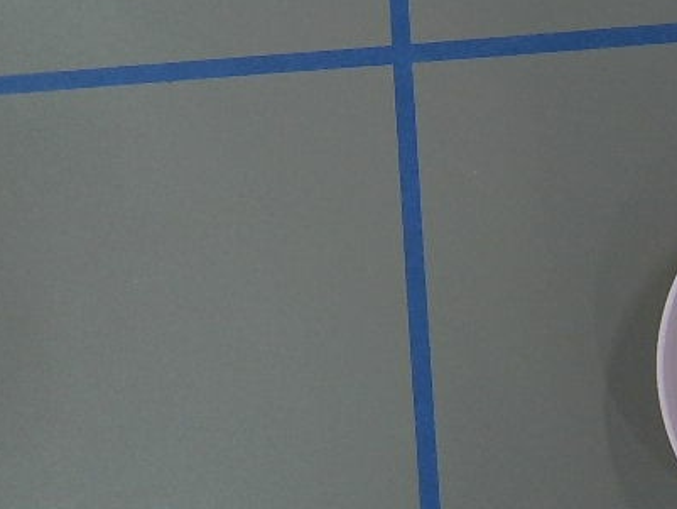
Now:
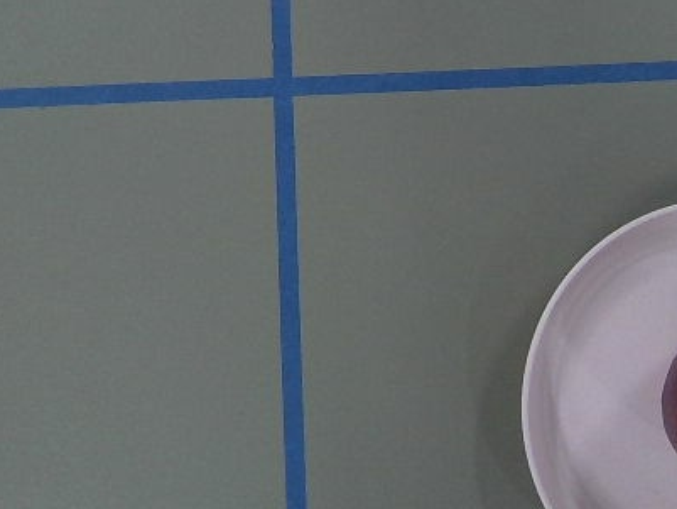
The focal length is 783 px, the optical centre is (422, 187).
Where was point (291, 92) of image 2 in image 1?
[410, 58]
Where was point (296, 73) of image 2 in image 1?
[414, 40]
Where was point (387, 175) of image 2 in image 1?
[509, 139]
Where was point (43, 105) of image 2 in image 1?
[169, 80]
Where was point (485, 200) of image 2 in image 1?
[609, 162]
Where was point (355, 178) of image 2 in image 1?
[477, 143]
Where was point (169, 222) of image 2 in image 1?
[295, 191]
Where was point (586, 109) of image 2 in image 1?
out of view
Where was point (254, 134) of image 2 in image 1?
[375, 102]
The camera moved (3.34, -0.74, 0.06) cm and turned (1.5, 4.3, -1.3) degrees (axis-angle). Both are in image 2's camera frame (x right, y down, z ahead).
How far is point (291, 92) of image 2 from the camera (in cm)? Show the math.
Same point in image 1: (410, 58)
Lens distortion: small
With the camera's turn undone = (410, 58) rotated by (-1.5, -4.3, 1.3) degrees = (354, 78)
Parallax in x = 354 - 291 = 63 px
Pixels from centre = 354 - 422 = -68 px
Depth = (focal length · move right - pixels from centre · move ahead) / parallax = (783 · 3.34 - (-68) · 0.06) / 63 = (2615.22 - (-4.08)) / 63 = 2619.3 / 63 = 41.6 cm
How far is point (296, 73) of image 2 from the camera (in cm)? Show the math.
Same point in image 1: (414, 40)
Lens distortion: small
With the camera's turn undone = (414, 40) rotated by (-1.5, -4.3, 1.3) degrees = (358, 60)
Parallax in x = 358 - 296 = 62 px
Pixels from centre = 358 - 422 = -64 px
Depth = (focal length · move right - pixels from centre · move ahead) / parallax = (783 · 3.34 - (-64) · 0.06) / 62 = (2615.22 - (-3.84)) / 62 = 2619.06 / 62 = 42.2 cm
